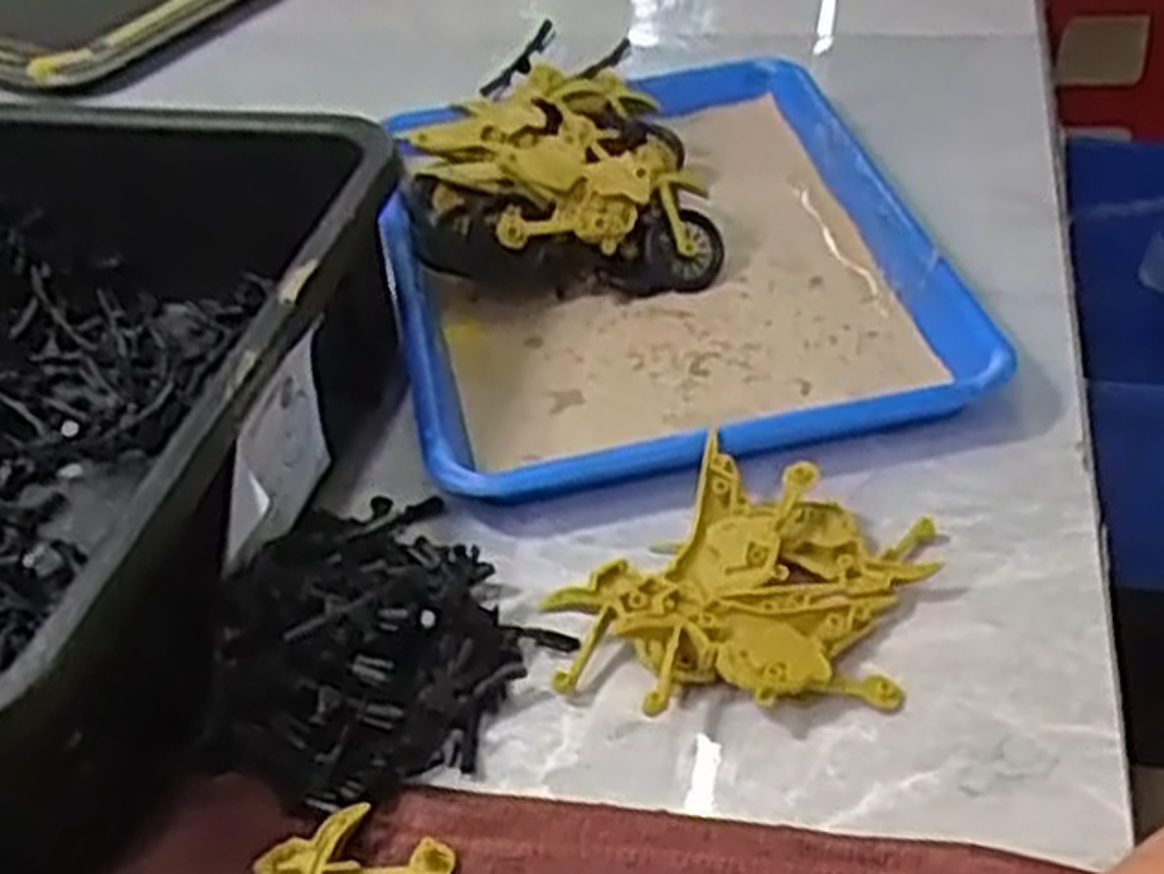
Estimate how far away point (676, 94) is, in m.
0.65
